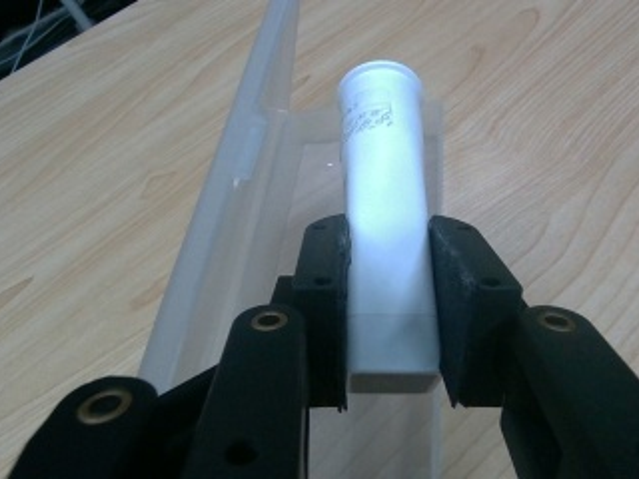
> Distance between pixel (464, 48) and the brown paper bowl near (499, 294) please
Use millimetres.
No brown paper bowl in view
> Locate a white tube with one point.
(382, 200)
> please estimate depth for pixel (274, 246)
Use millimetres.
188 mm
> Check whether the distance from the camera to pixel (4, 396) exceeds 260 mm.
No
